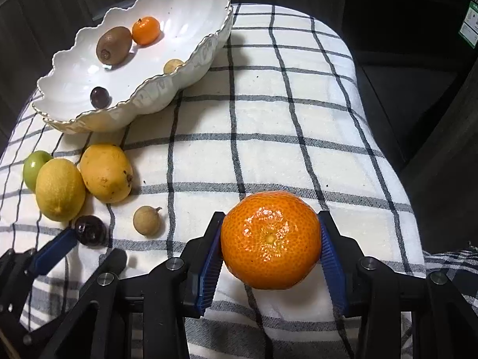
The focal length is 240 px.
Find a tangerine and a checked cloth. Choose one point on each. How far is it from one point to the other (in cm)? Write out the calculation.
Tangerine: pixel (270, 235), depth: about 9.0 cm
Checked cloth: pixel (274, 116), depth: about 23.1 cm
Offset in the image plane: about 6.8 cm
Depth offset = 23.1 - 9.0 = 14.1 cm
Total distance = sqrt(offset in the image plane^2 + depth offset^2) = sqrt(6.8^2 + 14.1^2) = 15.7 cm
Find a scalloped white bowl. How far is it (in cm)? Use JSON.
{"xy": [196, 22], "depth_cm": 30.5}
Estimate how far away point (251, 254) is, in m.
0.087
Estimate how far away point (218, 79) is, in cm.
26.6
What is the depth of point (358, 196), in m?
0.182
